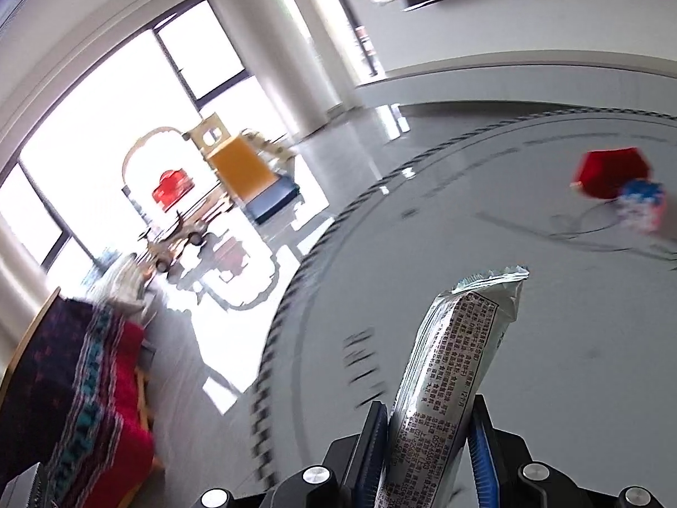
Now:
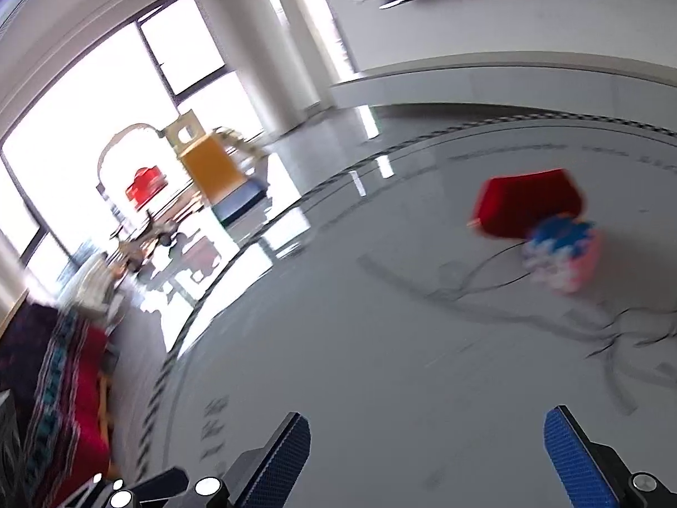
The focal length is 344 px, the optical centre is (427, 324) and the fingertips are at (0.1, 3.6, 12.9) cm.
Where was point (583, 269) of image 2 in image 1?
[659, 215]
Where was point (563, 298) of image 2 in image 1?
[646, 236]
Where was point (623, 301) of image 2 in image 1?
out of view
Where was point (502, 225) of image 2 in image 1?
[599, 185]
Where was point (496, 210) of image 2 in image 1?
[595, 174]
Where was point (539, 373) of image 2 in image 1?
[644, 281]
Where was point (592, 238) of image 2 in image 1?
[664, 193]
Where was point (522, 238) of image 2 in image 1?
[611, 197]
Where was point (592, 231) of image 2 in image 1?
[662, 189]
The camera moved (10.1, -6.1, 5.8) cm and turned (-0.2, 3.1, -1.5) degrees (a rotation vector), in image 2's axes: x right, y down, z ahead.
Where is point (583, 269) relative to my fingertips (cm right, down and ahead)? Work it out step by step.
Match in image 1: (659, 215)
Lens distortion: too large to triangulate
Estimated depth: about 20.5 cm
Right of the camera: about 10.1 cm
Down from the camera: about -3.5 cm
Offset = (right, down, depth) - fingertips = (10.1, -3.5, 20.5) - (0.1, 3.6, 12.9) = (10.0, -7.1, 7.6) cm
Would the fingertips close on that exact spot? no
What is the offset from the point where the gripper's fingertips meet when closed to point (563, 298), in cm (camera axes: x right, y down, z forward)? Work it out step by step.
Match in image 1: (646, 236)
Lens distortion: too large to triangulate
Estimated depth: about 22.3 cm
Right of the camera: about 9.3 cm
Down from the camera: about -1.8 cm
Offset = (right, down, depth) - fingertips = (9.3, -1.8, 22.3) - (0.1, 3.6, 12.9) = (9.2, -5.4, 9.4) cm
Would the fingertips close on that exact spot? no
